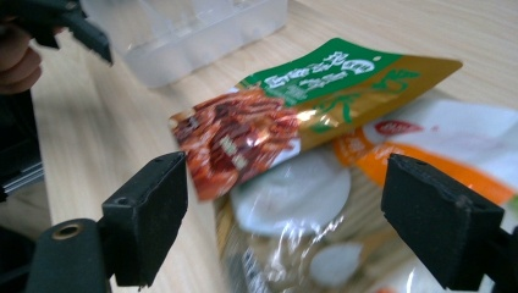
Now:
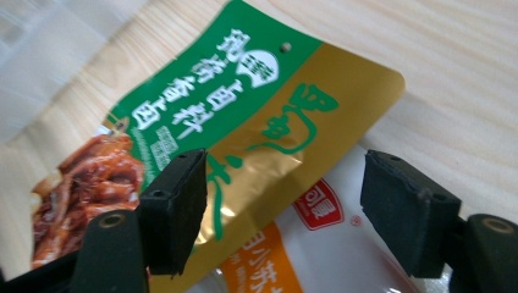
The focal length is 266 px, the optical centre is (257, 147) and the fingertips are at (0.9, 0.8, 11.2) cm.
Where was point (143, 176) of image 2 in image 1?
[284, 101]
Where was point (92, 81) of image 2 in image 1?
[225, 65]
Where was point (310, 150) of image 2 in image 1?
[404, 92]
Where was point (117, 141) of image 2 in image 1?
[253, 91]
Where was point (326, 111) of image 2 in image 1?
[413, 77]
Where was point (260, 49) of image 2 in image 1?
[358, 59]
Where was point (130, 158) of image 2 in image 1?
[267, 97]
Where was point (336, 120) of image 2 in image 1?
[420, 79]
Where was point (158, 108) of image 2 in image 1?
[284, 79]
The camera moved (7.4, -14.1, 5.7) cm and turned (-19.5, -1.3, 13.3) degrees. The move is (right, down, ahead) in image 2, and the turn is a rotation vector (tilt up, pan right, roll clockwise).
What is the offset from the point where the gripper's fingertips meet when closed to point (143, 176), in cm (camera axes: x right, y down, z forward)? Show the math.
In image 1: (284, 101)
Lens distortion: small
Corrected for the turn = (284, 101) rotated by (19.5, 1.3, -13.3) degrees = (270, -9)
Shift in y = -9 - 176 = -185 px
Pixels from centre = -9 - 147 = -156 px
Depth = (focal length · move down - pixels from centre · move ahead) / shift = (266 · (-14.1) - (-156) · 5.7) / (-185) = (-3750.6 - (-889.2)) / (-185) = -2861.4 / (-185) = 15.5 cm
Right of the camera = (x - centre x) · depth / focal length = (143 - 257) · 15.5 / 266 = -6.6 cm
Down from the camera = (y - centre y) · depth / focal length = (176 - 147) · 15.5 / 266 = 1.7 cm
From the fingertips = (right, down, depth) - fingertips = (-6.6, 1.7, 15.5) - (0.9, 0.8, 11.2) = (-7.5, 0.9, 4.3) cm
Is that point where the fingertips would close? no
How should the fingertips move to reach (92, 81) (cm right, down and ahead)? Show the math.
In image 1: (225, 65)
Lens distortion: small
Corrected for the turn = (225, 65) rotated by (19.5, 1.3, -13.3) degrees = (193, -38)
Shift in y = -38 - 81 = -119 px
Pixels from centre = -38 - 147 = -185 px
Depth = (focal length · move down - pixels from centre · move ahead) / shift = (266 · (-14.1) - (-185) · 5.7) / (-119) = (-3750.6 - (-1054.5)) / (-119) = -2696.1 / (-119) = 22.7 cm
Right of the camera ≈ -14.3 cm
Down from the camera ≈ -5.7 cm
From the fingertips = (right, down, depth) - fingertips = (-14.3, -5.7, 22.7) - (0.9, 0.8, 11.2) = (-15.2, -6.5, 11.5) cm
Is that point where the fingertips would close? no
